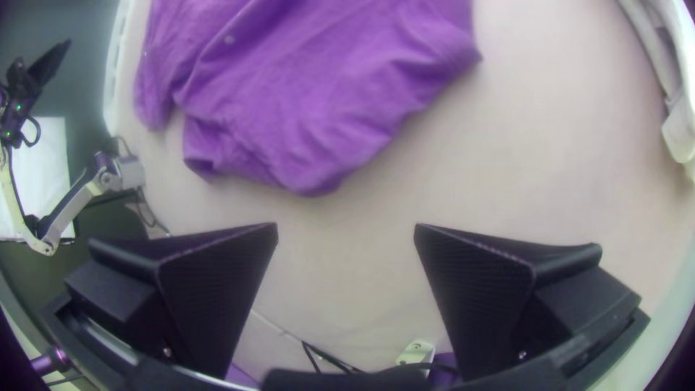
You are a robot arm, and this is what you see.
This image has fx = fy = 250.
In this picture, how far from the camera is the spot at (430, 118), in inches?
6.4 inches
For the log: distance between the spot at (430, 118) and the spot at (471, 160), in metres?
0.040 metres
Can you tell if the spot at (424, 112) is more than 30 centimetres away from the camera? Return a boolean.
False
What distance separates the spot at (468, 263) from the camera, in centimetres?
6.8 centimetres
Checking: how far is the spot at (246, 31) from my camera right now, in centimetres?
19.9 centimetres
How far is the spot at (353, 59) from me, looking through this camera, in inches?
6.6 inches
